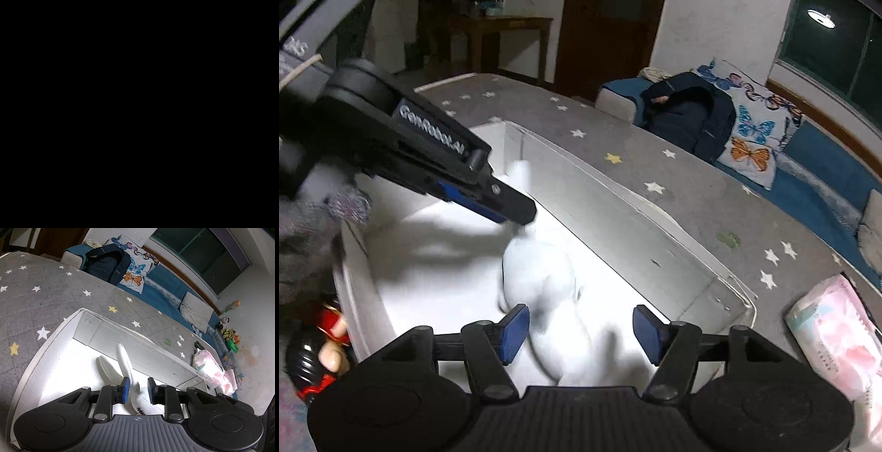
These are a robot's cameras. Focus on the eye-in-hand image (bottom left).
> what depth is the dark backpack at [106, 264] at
About 86.1 cm
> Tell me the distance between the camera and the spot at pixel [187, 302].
About 165.0 cm
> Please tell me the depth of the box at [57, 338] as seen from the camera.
About 11.1 cm
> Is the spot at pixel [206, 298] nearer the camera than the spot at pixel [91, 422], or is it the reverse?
The spot at pixel [91, 422]
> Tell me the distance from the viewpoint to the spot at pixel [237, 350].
About 162.5 cm
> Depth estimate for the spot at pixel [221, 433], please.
About 4.0 cm
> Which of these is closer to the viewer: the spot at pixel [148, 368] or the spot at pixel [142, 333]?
The spot at pixel [148, 368]
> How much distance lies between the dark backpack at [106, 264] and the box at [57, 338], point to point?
About 102.9 cm
